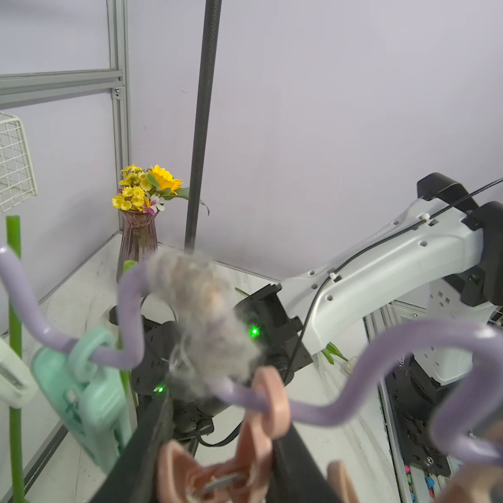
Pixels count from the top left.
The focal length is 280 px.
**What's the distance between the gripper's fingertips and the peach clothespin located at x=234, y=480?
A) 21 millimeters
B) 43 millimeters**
A)

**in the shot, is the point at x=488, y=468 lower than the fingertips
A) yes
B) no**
A)

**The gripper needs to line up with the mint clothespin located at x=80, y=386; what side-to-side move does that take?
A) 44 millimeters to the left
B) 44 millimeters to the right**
A)

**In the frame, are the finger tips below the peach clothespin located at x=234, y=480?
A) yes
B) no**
B)

